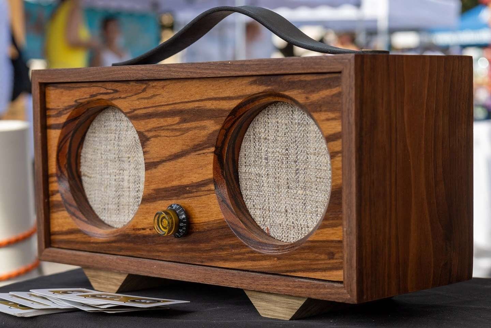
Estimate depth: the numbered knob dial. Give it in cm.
94.8

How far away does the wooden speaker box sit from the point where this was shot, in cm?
93.0

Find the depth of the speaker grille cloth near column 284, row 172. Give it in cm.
91.1

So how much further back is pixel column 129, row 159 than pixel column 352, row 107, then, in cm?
19.8

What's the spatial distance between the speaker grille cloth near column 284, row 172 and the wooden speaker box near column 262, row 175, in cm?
2.8

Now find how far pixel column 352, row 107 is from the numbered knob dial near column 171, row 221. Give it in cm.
22.2

